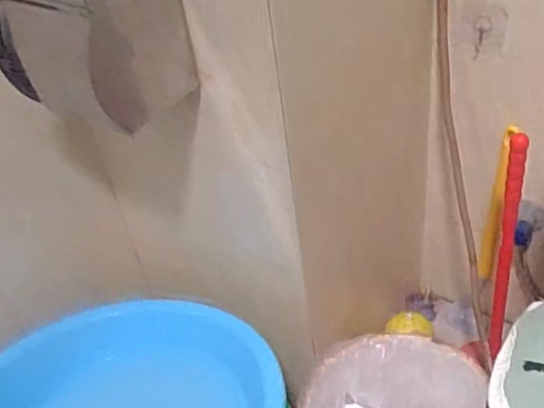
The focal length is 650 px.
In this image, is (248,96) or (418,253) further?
(418,253)

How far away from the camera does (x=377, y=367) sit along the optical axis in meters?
0.783

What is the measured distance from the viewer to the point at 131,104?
23.56 inches

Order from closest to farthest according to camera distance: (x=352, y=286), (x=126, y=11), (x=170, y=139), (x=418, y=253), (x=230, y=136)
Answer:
(x=126, y=11) < (x=230, y=136) < (x=170, y=139) < (x=352, y=286) < (x=418, y=253)

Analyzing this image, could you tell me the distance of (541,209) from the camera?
88.3cm

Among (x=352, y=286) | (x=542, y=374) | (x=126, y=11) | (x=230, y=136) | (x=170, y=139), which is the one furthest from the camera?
(x=352, y=286)

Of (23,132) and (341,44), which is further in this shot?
(23,132)

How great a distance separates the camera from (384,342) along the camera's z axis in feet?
2.575

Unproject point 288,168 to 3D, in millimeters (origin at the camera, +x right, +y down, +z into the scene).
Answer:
(18, -35, 651)

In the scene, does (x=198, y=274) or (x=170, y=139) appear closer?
(x=170, y=139)

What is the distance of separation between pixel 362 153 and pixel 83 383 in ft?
1.379

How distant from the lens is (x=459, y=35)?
81.5 centimetres

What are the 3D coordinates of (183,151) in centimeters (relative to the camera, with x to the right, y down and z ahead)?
(-10.0, -5.9, 75.4)

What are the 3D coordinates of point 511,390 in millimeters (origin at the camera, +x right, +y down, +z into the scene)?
(152, 118, 394)

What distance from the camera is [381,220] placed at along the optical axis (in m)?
0.913

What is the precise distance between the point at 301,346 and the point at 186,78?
375 mm

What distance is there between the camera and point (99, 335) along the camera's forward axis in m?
0.756

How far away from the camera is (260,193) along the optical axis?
70.3 cm

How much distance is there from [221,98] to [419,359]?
393mm

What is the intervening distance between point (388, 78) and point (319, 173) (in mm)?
186

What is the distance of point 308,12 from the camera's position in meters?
0.599

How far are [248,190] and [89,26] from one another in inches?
10.05

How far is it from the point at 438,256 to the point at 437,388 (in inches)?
13.05
